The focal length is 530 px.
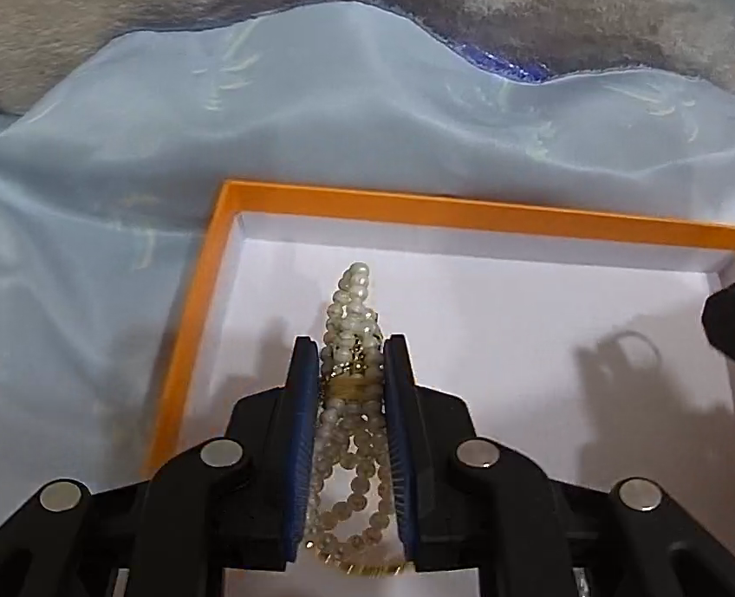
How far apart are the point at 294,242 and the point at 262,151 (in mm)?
37

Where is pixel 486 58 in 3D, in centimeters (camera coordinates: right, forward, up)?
(5.2, 20.4, 10.0)

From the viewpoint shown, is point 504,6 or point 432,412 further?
point 504,6

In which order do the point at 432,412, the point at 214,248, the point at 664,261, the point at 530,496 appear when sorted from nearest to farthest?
1. the point at 530,496
2. the point at 432,412
3. the point at 214,248
4. the point at 664,261

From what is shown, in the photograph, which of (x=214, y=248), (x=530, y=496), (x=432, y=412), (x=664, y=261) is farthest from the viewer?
(x=664, y=261)

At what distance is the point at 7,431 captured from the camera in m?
0.151

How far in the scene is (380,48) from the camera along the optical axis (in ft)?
0.529

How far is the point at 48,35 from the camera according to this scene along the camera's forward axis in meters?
0.181

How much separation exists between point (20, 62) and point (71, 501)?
0.706 ft

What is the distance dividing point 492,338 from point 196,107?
128 mm

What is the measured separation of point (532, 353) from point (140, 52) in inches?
7.15

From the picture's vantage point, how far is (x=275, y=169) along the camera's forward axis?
168 millimetres

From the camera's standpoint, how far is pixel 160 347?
172 mm

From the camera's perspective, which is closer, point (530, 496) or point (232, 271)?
point (530, 496)

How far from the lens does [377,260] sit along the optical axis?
18.8cm

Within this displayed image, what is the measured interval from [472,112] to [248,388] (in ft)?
0.378

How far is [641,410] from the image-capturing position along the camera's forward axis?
166mm

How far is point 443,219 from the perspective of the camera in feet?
0.576

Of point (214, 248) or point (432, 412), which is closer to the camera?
point (432, 412)

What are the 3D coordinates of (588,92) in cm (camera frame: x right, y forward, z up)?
(8.7, 18.4, 7.7)

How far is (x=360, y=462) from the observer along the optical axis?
12.3 cm

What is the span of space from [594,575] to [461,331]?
0.368 ft

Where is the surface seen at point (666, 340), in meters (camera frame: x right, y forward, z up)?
(0.112, 0.177, -0.020)
